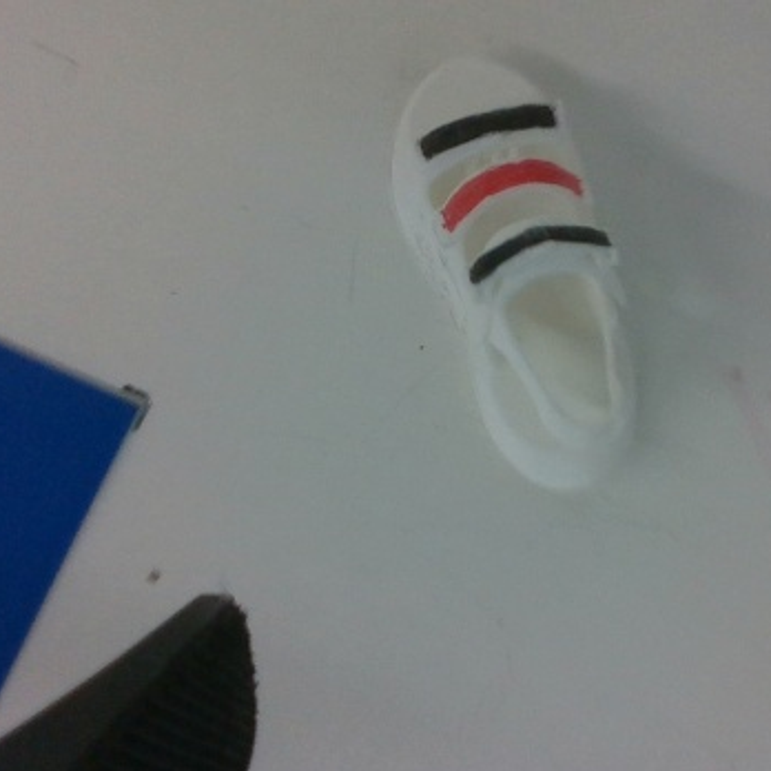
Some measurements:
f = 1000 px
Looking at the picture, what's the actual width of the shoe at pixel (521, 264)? Approx. 0.051 meters.
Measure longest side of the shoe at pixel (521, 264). Approx. 0.141 meters.
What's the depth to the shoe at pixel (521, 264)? Approx. 0.280 meters.
